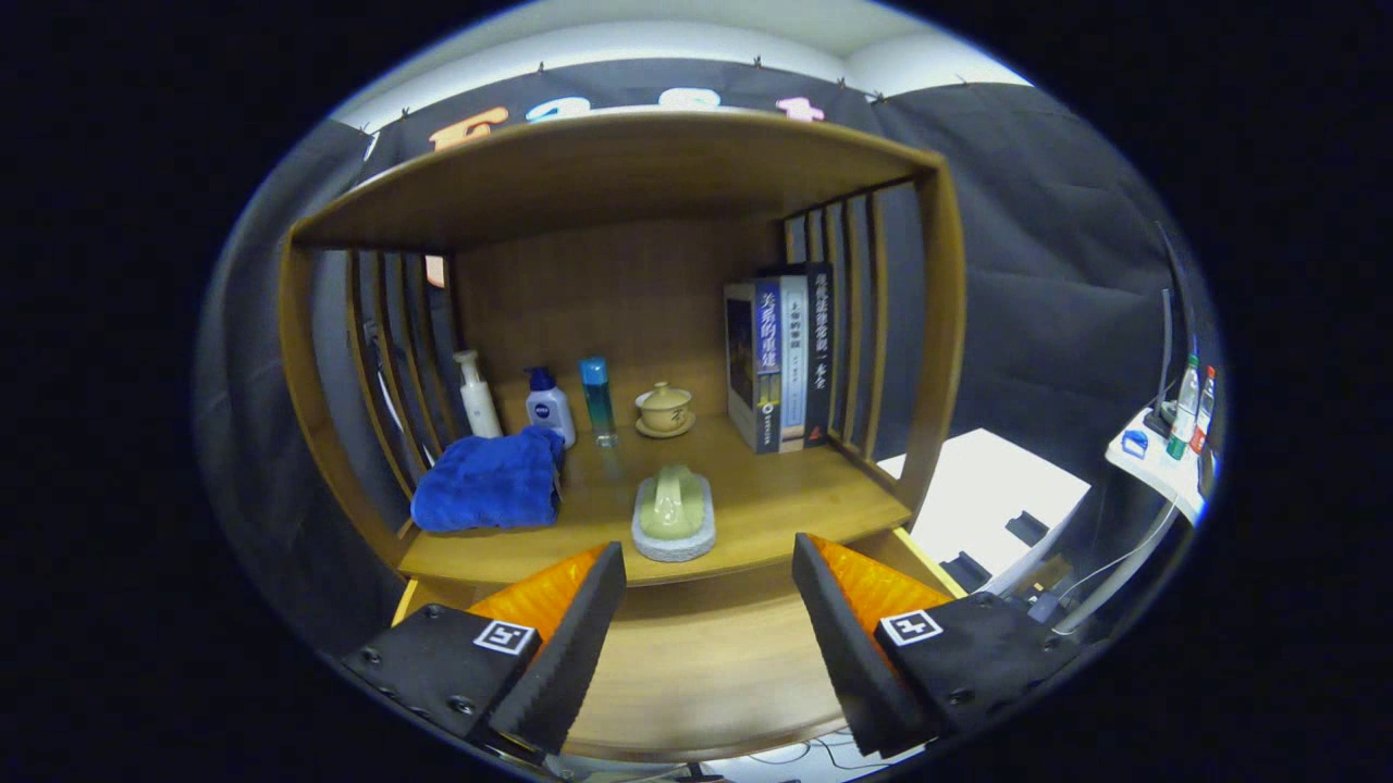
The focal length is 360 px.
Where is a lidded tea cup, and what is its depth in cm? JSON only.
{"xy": [663, 411], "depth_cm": 51.1}
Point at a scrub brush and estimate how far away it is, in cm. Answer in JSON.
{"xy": [675, 516], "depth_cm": 28.9}
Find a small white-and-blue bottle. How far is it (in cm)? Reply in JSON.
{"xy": [549, 409], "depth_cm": 48.1}
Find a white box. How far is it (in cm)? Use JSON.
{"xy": [995, 507], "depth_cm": 45.3}
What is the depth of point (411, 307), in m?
0.327
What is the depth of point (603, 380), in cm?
48.2
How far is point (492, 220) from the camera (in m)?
0.316
